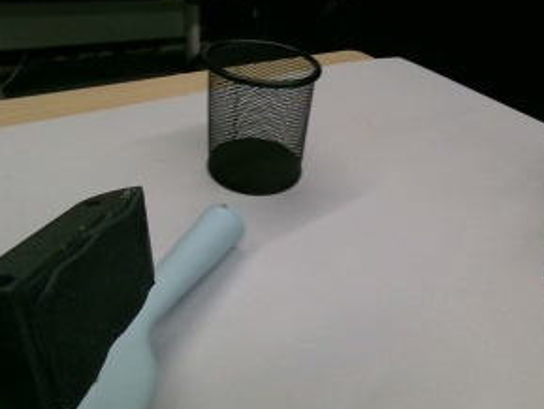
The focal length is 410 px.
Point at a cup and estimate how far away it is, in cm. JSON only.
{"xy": [253, 106], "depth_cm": 28.8}
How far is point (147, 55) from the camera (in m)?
2.08
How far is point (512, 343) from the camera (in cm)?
26.0
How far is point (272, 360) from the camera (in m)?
0.22
